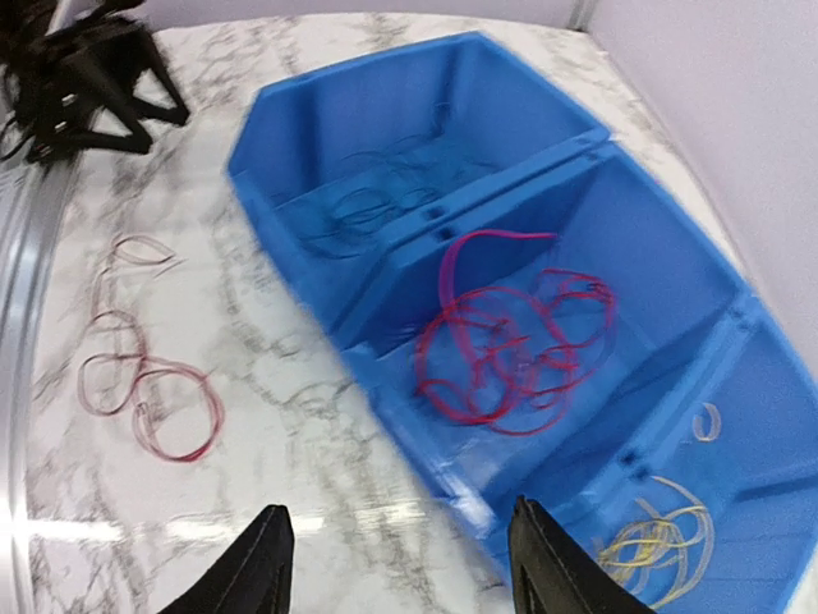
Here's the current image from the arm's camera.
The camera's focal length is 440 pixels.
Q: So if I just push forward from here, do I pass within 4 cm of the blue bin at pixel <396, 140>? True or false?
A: False
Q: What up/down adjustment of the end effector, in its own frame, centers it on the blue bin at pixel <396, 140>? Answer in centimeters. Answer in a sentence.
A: The up/down offset of the blue bin at pixel <396, 140> from the tool axis, in the gripper frame, is 5.5 cm up.
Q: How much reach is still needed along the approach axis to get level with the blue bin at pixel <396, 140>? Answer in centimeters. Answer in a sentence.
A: The approach depth from the fingertips to the blue bin at pixel <396, 140> is about 33.5 cm.
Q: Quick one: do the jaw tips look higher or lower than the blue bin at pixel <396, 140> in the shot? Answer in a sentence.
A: The jaw tips are lower in the shot.
